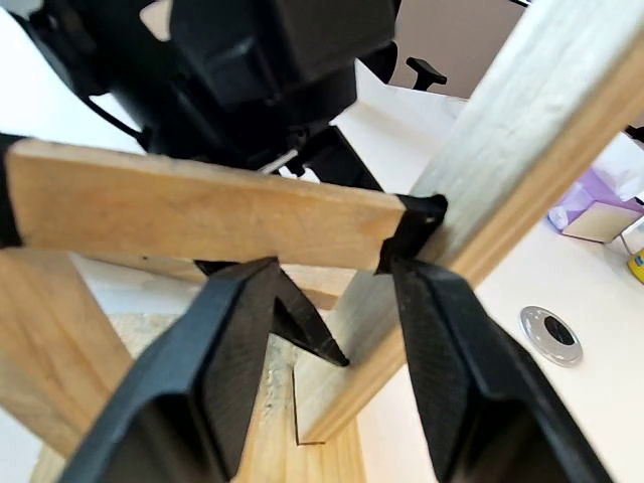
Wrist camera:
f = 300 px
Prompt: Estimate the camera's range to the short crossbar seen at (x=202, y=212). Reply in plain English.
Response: Close to 8.1 centimetres.

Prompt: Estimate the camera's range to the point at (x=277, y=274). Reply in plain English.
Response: Close to 9.8 centimetres.

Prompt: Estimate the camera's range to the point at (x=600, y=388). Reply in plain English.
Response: Close to 24.5 centimetres.

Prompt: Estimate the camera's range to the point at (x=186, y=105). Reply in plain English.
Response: Close to 10.4 centimetres.

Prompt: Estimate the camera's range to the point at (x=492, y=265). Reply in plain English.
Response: Close to 9.5 centimetres.

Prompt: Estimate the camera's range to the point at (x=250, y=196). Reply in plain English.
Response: Close to 8.0 centimetres.

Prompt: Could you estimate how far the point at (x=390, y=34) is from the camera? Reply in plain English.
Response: Depth: 8.7 centimetres.

